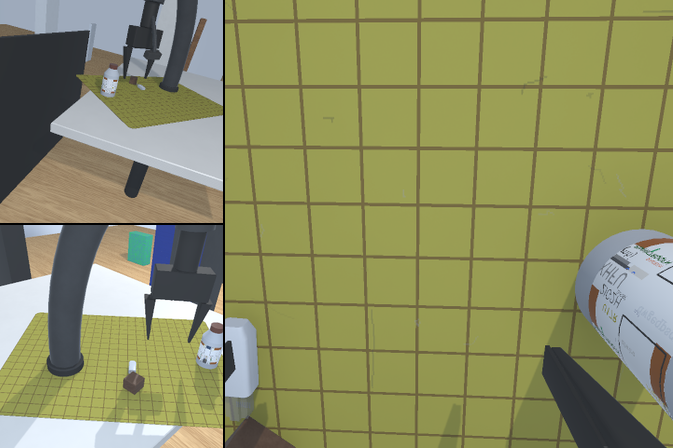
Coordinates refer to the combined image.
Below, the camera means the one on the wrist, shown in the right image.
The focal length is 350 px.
Query: Vertical offset of the plug at pixel (244, 367) w.r.t. gripper axis, tool frame. Roughly is fine.
Result: Approximately 44 mm down.
Query: quick check: the plug at pixel (244, 367) left or right of the tool tip
Result: Confirmed: left.
Query: What's the approach-axis offset to the plug at pixel (244, 367) from the fingertips? Roughly is fine.
Result: The plug at pixel (244, 367): 51 mm.
